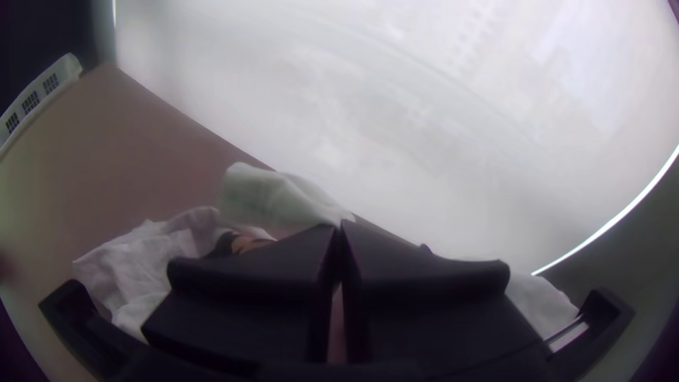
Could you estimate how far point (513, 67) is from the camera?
~33.8 cm
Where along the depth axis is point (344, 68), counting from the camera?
~47.2 cm
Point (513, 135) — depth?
~39.4 cm
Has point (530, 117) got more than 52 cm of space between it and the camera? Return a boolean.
false
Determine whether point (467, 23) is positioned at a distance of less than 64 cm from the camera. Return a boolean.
true
